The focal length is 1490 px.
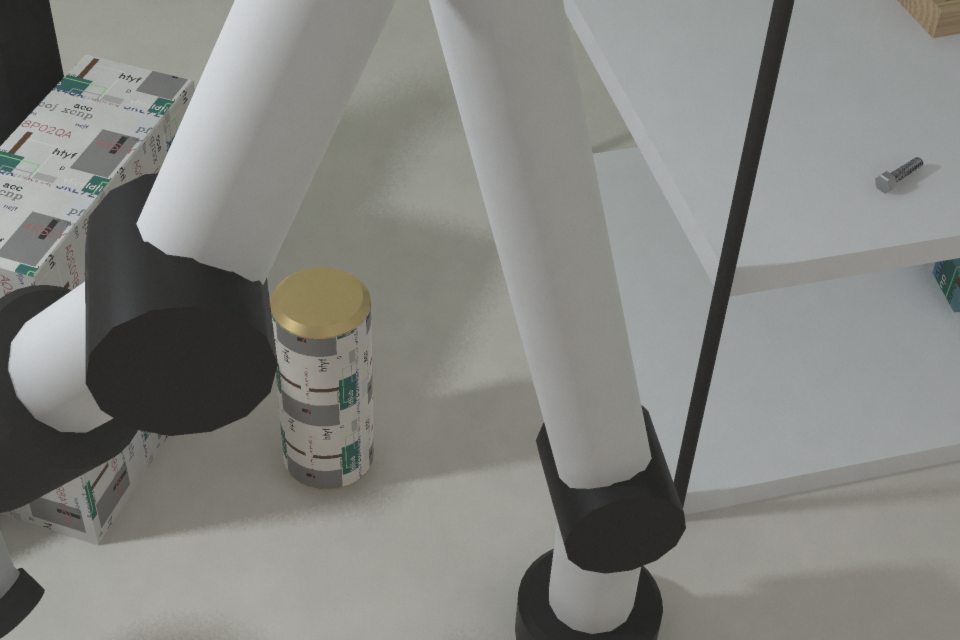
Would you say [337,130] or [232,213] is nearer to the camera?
[232,213]

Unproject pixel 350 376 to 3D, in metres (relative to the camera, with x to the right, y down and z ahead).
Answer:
(-0.069, 0.030, 0.798)

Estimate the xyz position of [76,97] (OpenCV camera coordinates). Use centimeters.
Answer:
(-21.1, -11.6, 77.8)

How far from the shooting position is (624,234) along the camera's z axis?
1006 millimetres

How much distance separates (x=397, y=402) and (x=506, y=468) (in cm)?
8.3

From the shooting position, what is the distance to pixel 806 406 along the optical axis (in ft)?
2.959

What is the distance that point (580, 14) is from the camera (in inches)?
34.53

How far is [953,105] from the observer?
826mm

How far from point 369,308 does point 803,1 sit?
331mm

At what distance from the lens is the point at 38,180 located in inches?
28.77

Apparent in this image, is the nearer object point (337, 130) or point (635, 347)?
point (635, 347)

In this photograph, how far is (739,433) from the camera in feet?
2.902

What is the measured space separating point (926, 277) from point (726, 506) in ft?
0.780

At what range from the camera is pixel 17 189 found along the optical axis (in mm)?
725

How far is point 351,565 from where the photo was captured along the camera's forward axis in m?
0.827

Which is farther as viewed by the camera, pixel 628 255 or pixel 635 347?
pixel 628 255

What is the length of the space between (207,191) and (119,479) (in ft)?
1.392

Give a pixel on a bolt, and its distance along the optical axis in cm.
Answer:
[898,174], 77.1 cm
